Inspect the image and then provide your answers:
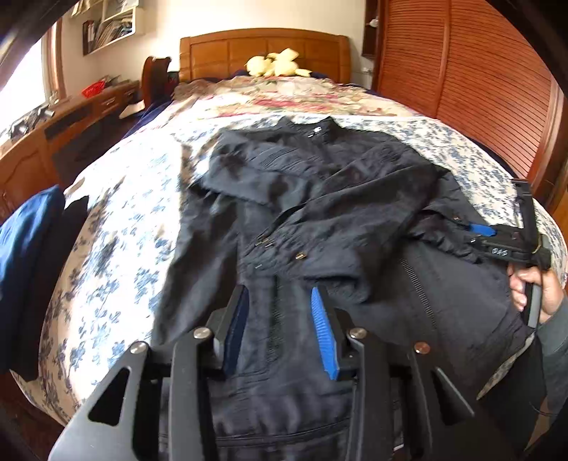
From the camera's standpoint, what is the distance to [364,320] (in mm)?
159

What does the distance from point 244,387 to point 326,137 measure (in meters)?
0.528

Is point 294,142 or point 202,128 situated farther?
point 202,128

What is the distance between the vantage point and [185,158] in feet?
1.356

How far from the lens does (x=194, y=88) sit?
3.714 feet

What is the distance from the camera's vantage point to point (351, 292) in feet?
0.588

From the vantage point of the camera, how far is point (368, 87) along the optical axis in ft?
5.314

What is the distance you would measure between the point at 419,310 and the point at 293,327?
0.397ft

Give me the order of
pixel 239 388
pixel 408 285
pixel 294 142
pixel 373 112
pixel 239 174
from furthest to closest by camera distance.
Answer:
1. pixel 373 112
2. pixel 294 142
3. pixel 239 174
4. pixel 408 285
5. pixel 239 388

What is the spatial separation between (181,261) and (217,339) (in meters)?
0.153

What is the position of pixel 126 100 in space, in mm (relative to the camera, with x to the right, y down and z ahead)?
(-1208, -1056, 1119)

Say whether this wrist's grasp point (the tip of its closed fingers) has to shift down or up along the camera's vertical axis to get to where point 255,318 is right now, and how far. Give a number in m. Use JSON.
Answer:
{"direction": "down", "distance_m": 0.033}

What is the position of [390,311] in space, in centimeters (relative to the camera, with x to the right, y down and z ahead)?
(9.5, 6.5, 16.4)

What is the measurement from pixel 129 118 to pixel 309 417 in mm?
1641

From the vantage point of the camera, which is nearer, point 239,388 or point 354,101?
point 239,388

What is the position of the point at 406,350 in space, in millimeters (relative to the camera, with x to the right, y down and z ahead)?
(49, 45, 66)

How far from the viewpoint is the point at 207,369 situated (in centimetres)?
6.0

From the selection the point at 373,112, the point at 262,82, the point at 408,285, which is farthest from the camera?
the point at 262,82

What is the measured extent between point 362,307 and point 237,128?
56.5cm

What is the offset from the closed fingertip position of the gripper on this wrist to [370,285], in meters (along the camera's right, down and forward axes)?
(0.072, 0.005, 0.032)

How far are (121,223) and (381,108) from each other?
110.1 centimetres

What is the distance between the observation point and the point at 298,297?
0.183 m

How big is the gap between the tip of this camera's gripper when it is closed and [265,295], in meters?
0.062

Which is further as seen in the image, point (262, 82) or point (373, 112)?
point (262, 82)

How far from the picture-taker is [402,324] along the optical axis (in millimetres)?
155

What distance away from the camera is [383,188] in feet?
0.962

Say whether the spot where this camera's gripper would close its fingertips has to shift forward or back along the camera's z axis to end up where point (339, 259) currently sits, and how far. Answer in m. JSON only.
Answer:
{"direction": "forward", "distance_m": 0.049}
